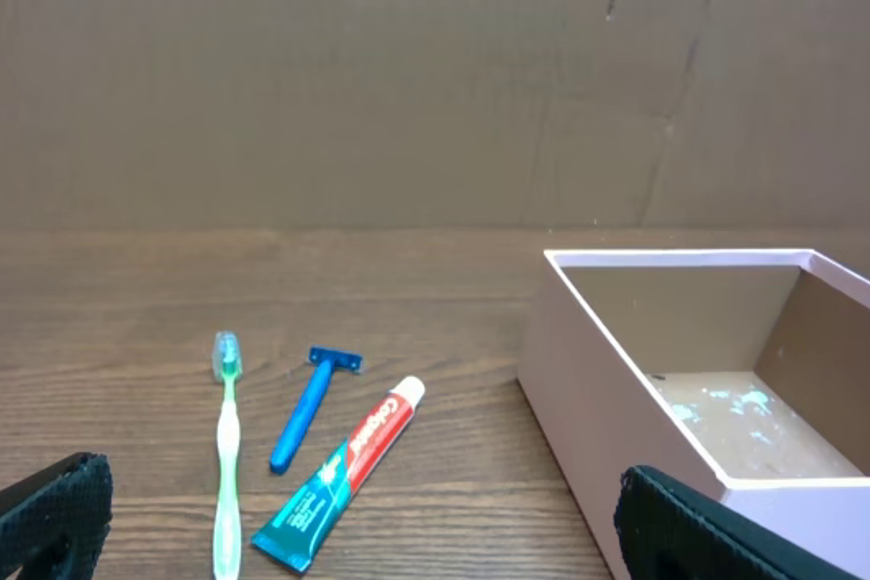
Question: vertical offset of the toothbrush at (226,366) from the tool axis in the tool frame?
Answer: Go 5.3 inches down.

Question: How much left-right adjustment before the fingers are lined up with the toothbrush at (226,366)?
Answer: Best guess: 3.7 inches to the left.

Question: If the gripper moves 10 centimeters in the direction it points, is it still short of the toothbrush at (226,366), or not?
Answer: yes

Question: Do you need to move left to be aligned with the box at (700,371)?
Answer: no

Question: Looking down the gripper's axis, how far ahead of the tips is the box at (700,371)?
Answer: 10.2 inches.

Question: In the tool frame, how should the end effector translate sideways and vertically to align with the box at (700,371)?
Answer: Move the gripper 10.0 inches to the right and 5.9 inches down.

